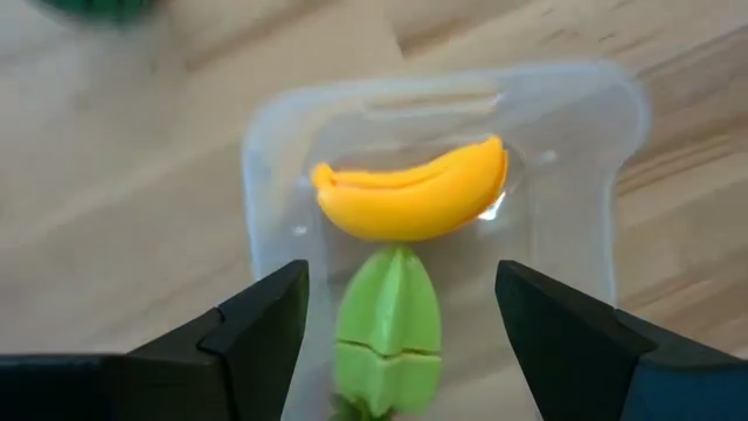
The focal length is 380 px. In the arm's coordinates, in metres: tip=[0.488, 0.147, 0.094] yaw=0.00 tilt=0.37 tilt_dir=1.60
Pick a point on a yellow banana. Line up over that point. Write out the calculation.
Yellow banana: pixel (409, 199)
Going straight down, the gripper lands at: (401, 258)
Error right in the picture ≈ 0.003 m
Error up in the picture ≈ 0.027 m
Picture right, in the arm's axes = (cos(yaw), sin(yaw)) = (cos(0.00), sin(0.00)) = (1.000, 0.000)
Picture up, in the arm's axes = (-sin(yaw), cos(yaw)) = (0.000, 1.000)
Move = error right × picture right + error up × picture up = 0.003 × (1.000, 0.000) + 0.027 × (0.000, 1.000) = (0.003, 0.027) m
Goal = tip + move = (0.488, 0.147) + (0.003, 0.027) = (0.491, 0.174) m
Distance to move = √(0.003² + 0.027²) = 0.027 m
Already lined up (within 0.02 m)? 0.027 ≥ 0.02, so no
